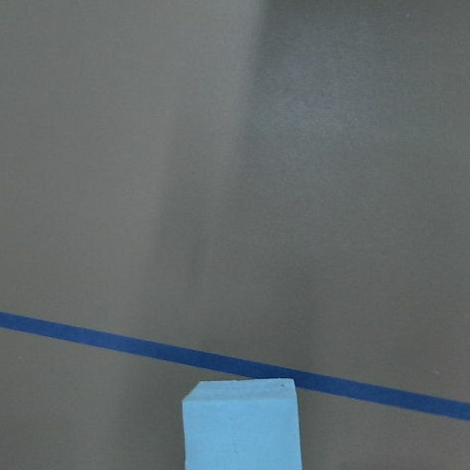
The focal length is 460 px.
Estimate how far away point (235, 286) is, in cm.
29.5
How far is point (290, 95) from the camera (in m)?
0.310
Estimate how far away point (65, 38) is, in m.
0.340
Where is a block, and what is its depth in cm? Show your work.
Location: (239, 422)
Endpoints: (184, 424), (297, 424)
Span in pixels = 297 - 184 = 113 px
Physical span ≈ 5.7 cm
Depth = focal length · physical span / span in pixels = 460 · 5.7 / 113 = 23.2 cm
